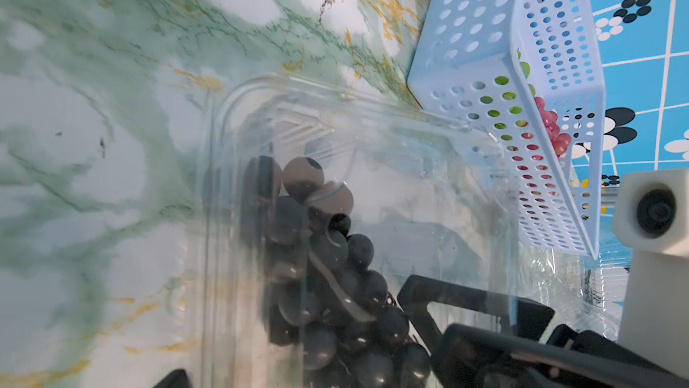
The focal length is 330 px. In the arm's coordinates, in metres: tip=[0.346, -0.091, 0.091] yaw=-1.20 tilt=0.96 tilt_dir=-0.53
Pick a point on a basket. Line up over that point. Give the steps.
Basket: pixel (506, 47)
Where the gripper would land: (213, 328)
Offset right in the picture ~ 0.132 m
Offset up in the picture ~ 0.141 m
Picture right, in the arm's axes = (cos(yaw), sin(yaw)) = (cos(-1.20), sin(-1.20)) = (0.362, -0.932)
Picture up, in the arm's axes = (-sin(yaw), cos(yaw)) = (0.932, 0.362)
Move = offset right * picture right + offset up * picture up = 0.132 * (0.362, -0.932) + 0.141 * (0.932, 0.362) = (0.179, -0.072) m
Goal = tip + move = (0.346, -0.091) + (0.179, -0.072) = (0.525, -0.163) m
Distance to move = sqrt(0.179**2 + (-0.072)**2) = 0.193 m
Lined up before moving (within 0.02 m)? 0.193 >= 0.02, so no
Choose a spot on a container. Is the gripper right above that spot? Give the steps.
Container: pixel (397, 166)
Where the gripper would land: (213, 328)
Offset right in the picture ~ 0.138 m
Offset up in the picture ~ 0.084 m
Picture right, in the arm's axes = (cos(yaw), sin(yaw)) = (cos(-1.20), sin(-1.20)) = (0.362, -0.932)
Picture up, in the arm's axes = (-sin(yaw), cos(yaw)) = (0.932, 0.362)
Move = offset right * picture right + offset up * picture up = 0.138 * (0.362, -0.932) + 0.084 * (0.932, 0.362) = (0.128, -0.098) m
Goal = tip + move = (0.346, -0.091) + (0.128, -0.098) = (0.474, -0.189) m
Distance to move = sqrt(0.128**2 + (-0.098)**2) = 0.161 m
Lined up (within 0.02 m)? 0.161 >= 0.02, so no
